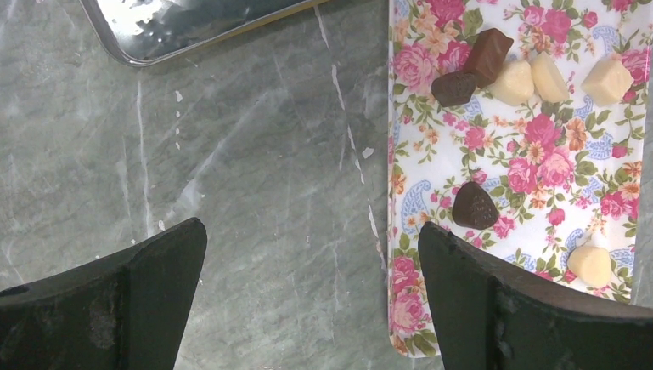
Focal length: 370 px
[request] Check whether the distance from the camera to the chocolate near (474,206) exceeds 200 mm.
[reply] Yep.
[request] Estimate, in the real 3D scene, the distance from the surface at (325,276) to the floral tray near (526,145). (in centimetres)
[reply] Approx. 18.2 cm.
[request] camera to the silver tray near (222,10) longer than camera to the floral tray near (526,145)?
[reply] Nope.
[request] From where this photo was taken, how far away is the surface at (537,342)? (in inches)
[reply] Approx. 2.6 in.
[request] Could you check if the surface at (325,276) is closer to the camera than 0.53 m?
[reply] Yep.
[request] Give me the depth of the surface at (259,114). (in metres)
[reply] Approx. 0.239 m.
